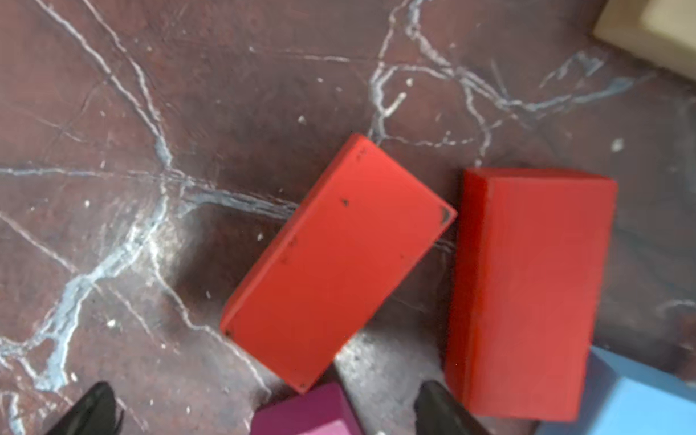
In camera coordinates, the spot at pixel <290, 13> has a depth of 9.4 centimeters.
Depth-wise, of the spot at pixel <167, 406> and the spot at pixel <59, 203>, the nearer is the spot at pixel <59, 203>.
distance from the spot at pixel <59, 203> to the spot at pixel <38, 261> is roughly 2.0 centimeters
